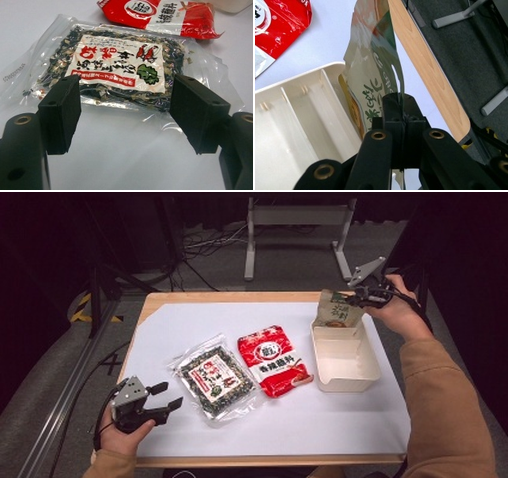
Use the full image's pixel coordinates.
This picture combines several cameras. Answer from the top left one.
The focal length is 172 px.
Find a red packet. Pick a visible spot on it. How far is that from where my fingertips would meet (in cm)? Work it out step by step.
Where the fingertips would meet: at (123, 87), depth ≈ 10.8 cm
Red packet: at (161, 13), depth ≈ 33.1 cm
Ahead = object depth − fingertip depth = 33.1 − 10.8 = 22.3 cm
Right of the fingertips ≈ 8.5 cm
Down from the fingertips ≈ -15.3 cm
Distance = √(ahead² + right² + down²) = √(22.3² + 8.5² + (-15.3)²) = 28.3 cm
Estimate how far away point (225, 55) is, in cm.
26.9
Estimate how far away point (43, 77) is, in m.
0.203
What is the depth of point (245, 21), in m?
0.343
